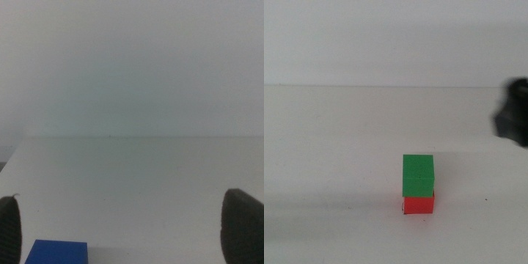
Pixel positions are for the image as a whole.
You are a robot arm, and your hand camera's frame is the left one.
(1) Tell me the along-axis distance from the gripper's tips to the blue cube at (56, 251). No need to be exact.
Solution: 14 cm
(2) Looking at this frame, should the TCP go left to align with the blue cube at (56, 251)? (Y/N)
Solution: Y
